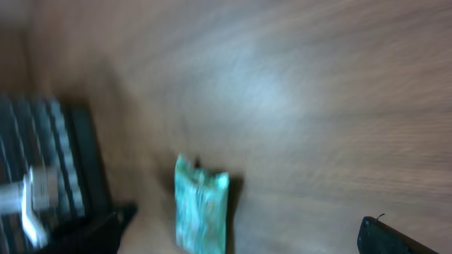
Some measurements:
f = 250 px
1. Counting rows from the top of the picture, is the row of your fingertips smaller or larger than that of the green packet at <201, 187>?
larger
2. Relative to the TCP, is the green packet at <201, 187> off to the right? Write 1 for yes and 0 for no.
0
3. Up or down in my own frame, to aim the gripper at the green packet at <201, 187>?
down
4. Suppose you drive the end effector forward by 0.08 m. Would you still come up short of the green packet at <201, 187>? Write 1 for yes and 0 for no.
1
